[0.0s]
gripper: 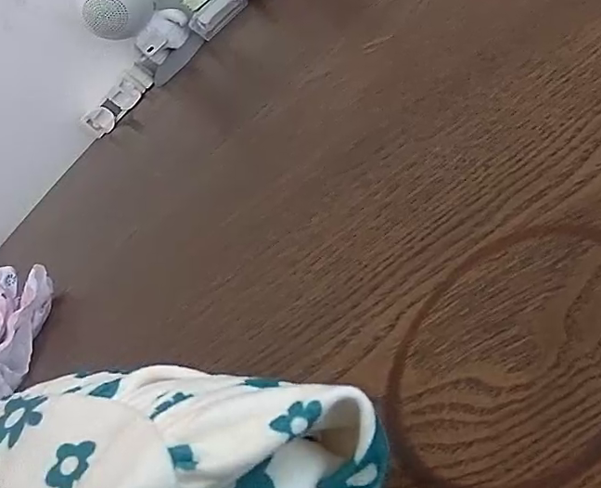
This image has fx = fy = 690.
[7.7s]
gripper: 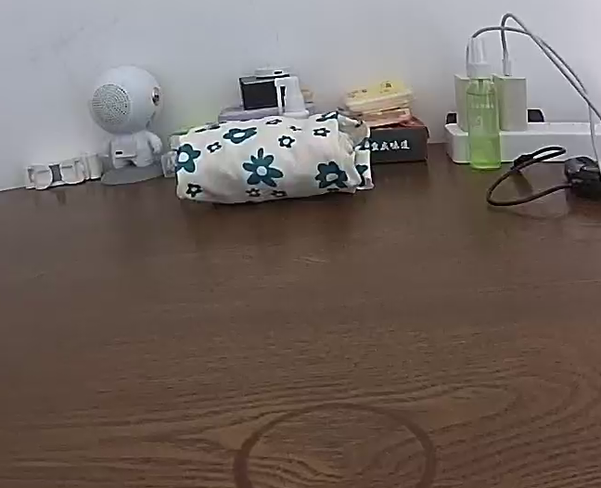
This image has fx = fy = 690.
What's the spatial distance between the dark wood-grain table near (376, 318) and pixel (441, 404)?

0.091 meters

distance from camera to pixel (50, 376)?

0.339 meters

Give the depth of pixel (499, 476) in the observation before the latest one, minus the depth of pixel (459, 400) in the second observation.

-0.149 meters

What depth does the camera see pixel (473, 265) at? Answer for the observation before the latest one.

0.190 meters

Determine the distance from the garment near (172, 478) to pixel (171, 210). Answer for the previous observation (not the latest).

0.314 meters

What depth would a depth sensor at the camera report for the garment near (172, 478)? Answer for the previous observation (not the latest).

0.107 meters

